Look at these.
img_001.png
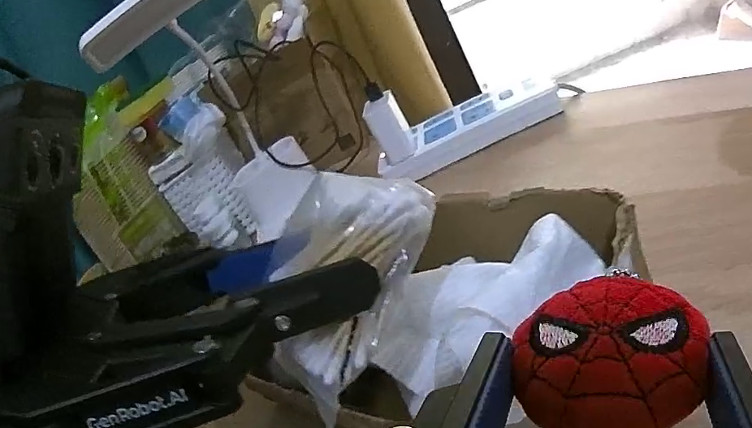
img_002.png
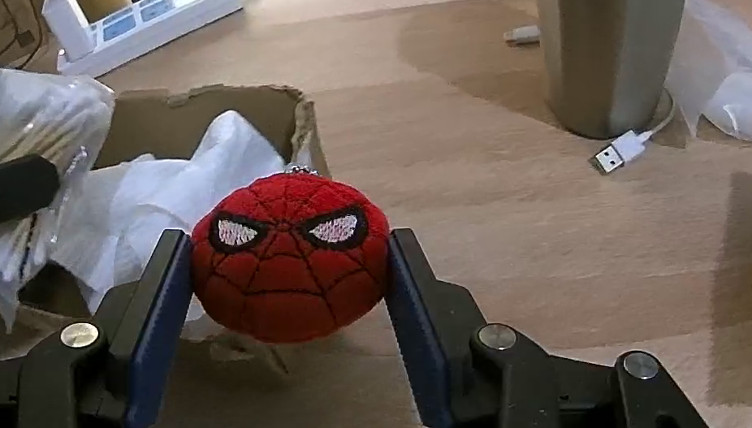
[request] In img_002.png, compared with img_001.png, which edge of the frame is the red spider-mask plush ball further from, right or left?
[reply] right
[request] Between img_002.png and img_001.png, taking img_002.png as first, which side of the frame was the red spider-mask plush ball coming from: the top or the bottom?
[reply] the top
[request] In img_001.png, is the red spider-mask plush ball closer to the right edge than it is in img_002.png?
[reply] yes
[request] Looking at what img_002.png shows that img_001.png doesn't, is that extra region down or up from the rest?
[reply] down
